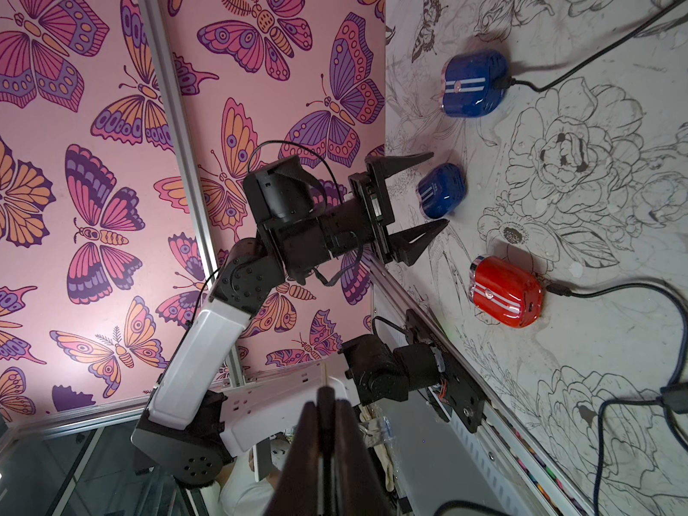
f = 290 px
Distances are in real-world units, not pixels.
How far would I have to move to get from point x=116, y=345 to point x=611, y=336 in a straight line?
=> 88.8 cm.
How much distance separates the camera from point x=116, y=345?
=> 67.6 cm.
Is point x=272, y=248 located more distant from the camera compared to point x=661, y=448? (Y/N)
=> Y.
